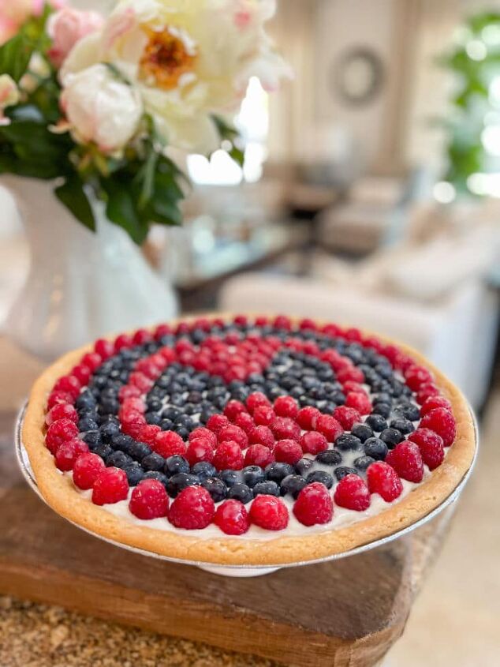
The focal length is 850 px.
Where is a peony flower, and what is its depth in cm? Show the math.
Pixel: (102, 109)
Edge pixels: (77, 73), (125, 144)
Size in pixels = √((125 − 77)² + (144 − 73)²) = 86 px
True size ≈ 6.3 cm
Distance = focal length × true size / size in pixels = 850 × 6.3 / 86 = 62.3 cm
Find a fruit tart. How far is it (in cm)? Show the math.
Pixel: (246, 438)
Edge pixels: (22, 435), (473, 441)
Size in pixels = √((473 − 22)² + (441 − 435)²) = 451 px
True size ≈ 31.7 cm
Distance = focal length × true size / size in pixels = 850 × 31.7 / 451 = 59.7 cm
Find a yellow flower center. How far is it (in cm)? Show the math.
Pixel: (166, 59)
Edge pixels: (163, 88), (168, 30)
Size in pixels = √((168 − 163)² + (88 − 30)²) = 58 px
True size ≈ 4.4 cm
Distance = focal length × true size / size in pixels = 850 × 4.4 / 58 = 64.5 cm
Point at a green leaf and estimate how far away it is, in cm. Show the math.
Pixel: (124, 209)
Edge pixels: (107, 178), (142, 242)
Size in pixels = √((142 − 107)² + (242 − 178)²) = 73 px
True size ≈ 6.1 cm
Distance = focal length × true size / size in pixels = 850 × 6.1 / 73 = 71.0 cm
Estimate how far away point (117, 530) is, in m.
0.533
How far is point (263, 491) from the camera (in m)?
0.558
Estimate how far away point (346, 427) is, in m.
0.625
